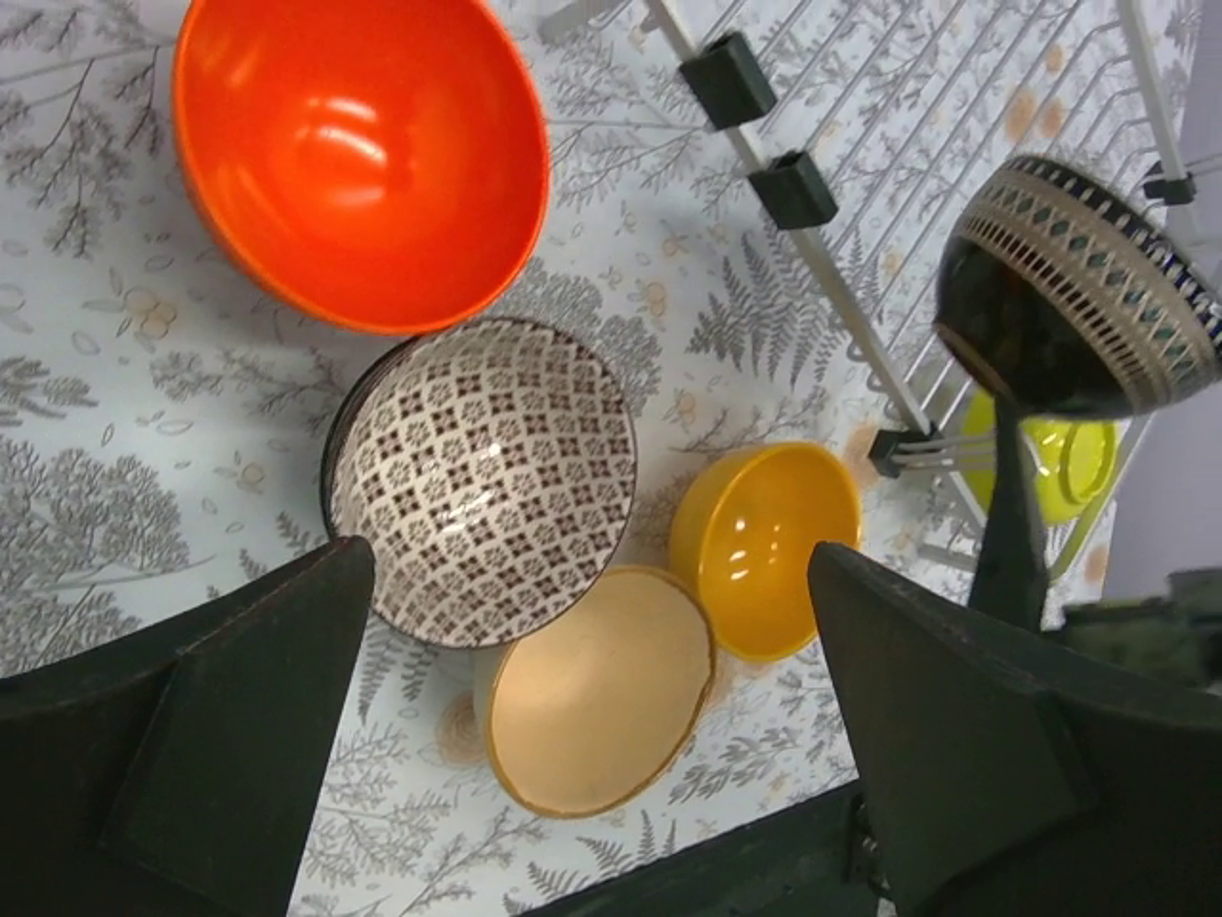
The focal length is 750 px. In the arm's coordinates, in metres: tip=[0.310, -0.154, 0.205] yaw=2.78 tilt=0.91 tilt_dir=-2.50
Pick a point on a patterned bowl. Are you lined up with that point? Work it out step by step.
Patterned bowl: at (482, 453)
Going straight down, the gripper lands at: (362, 465)
Gap right in the image ~ 0.051 m
Gap up in the image ~ 0.000 m
Image right, in the arm's axes = (cos(yaw), sin(yaw)) = (cos(2.78), sin(2.78)) = (-0.935, 0.354)
Image up, in the arm's axes = (-sin(yaw), cos(yaw)) = (-0.354, -0.935)
Move = gap right * image right + gap up * image up = 0.051 * (-0.935, 0.354) + 0.000 * (-0.354, -0.935) = (-0.048, 0.018) m
New position = tip + move = (0.310, -0.154) + (-0.048, 0.018) = (0.262, -0.136) m
Length of the move = sqrt((-0.048)**2 + 0.018**2) = 0.051 m
Lined up (within 0.02 m)? 0.051 >= 0.02, so no
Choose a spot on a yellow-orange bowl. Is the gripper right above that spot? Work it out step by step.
Yellow-orange bowl: at (757, 511)
Going straight down, the gripper lands at: (362, 465)
Gap right in the image ~ 0.209 m
Gap up in the image ~ -0.042 m
Image right, in the arm's axes = (cos(yaw), sin(yaw)) = (cos(2.78), sin(2.78)) = (-0.935, 0.354)
Image up, in the arm's axes = (-sin(yaw), cos(yaw)) = (-0.354, -0.935)
Move = gap right * image right + gap up * image up = 0.209 * (-0.935, 0.354) + (-0.042) * (-0.354, -0.935) = (-0.181, 0.113) m
New position = tip + move = (0.310, -0.154) + (-0.181, 0.113) = (0.129, -0.041) m
Length of the move = sqrt((-0.181)**2 + 0.113**2) = 0.213 m
Lined up (within 0.02 m)? 0.213 >= 0.02, so no
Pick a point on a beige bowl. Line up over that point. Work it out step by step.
Beige bowl: at (587, 707)
Going straight down, the gripper lands at: (362, 465)
Gap right in the image ~ 0.109 m
Gap up in the image ~ -0.130 m
Image right, in the arm's axes = (cos(yaw), sin(yaw)) = (cos(2.78), sin(2.78)) = (-0.935, 0.354)
Image up, in the arm's axes = (-sin(yaw), cos(yaw)) = (-0.354, -0.935)
Move = gap right * image right + gap up * image up = 0.109 * (-0.935, 0.354) + (-0.130) * (-0.354, -0.935) = (-0.056, 0.160) m
New position = tip + move = (0.310, -0.154) + (-0.056, 0.160) = (0.254, 0.006) m
Length of the move = sqrt((-0.056)**2 + 0.160**2) = 0.170 m
Lined up before the move (within 0.02 m)? 0.170 >= 0.02, so no
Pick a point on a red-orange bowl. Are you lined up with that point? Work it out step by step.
Red-orange bowl: at (363, 144)
Going straight down, the gripper lands at: (362, 465)
Gap right in the image ~ 0.005 m
Gap up in the image ~ 0.112 m
Image right, in the arm's axes = (cos(yaw), sin(yaw)) = (cos(2.78), sin(2.78)) = (-0.935, 0.354)
Image up, in the arm's axes = (-sin(yaw), cos(yaw)) = (-0.354, -0.935)
Move = gap right * image right + gap up * image up = 0.005 * (-0.935, 0.354) + 0.112 * (-0.354, -0.935) = (-0.044, -0.103) m
New position = tip + move = (0.310, -0.154) + (-0.044, -0.103) = (0.266, -0.257) m
Length of the move = sqrt((-0.044)**2 + (-0.103)**2) = 0.112 m
Lined up (within 0.02 m)? 0.112 >= 0.02, so no
